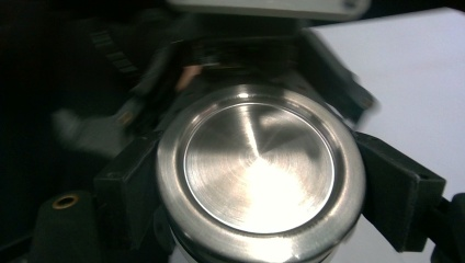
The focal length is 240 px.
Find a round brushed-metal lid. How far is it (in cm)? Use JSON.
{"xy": [260, 173], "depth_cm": 7.6}
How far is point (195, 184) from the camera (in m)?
0.073
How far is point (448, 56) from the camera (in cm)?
36.2
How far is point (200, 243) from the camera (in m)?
0.063
